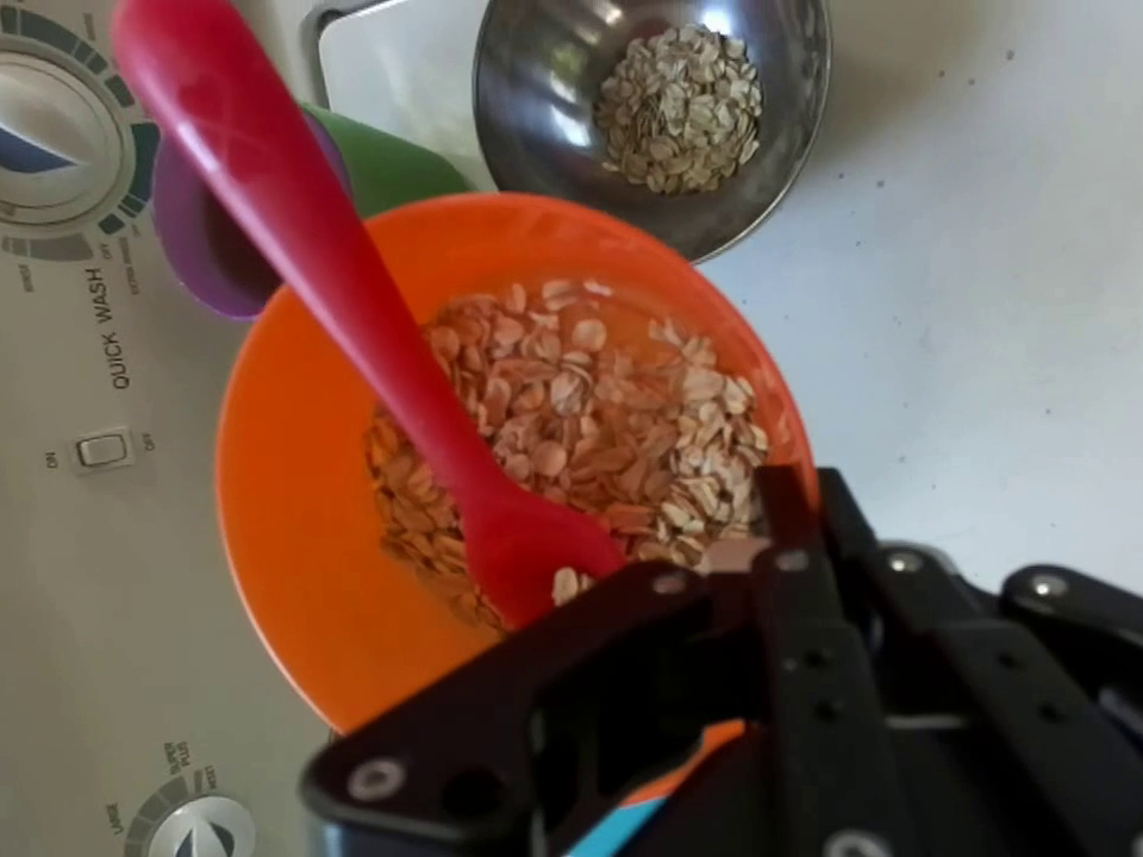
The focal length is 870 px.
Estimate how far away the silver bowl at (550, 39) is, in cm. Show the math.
Actual span ≈ 11.4 cm
Edge pixels: (478, 130), (816, 130)
Span in pixels = 816 − 478 = 338 px
Depth = focal length × actual span ÷ span in pixels = 870 × 11.4 ÷ 338 = 29.3 cm
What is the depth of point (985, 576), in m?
0.325
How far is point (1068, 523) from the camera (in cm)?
31.2
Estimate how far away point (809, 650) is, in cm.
9.9
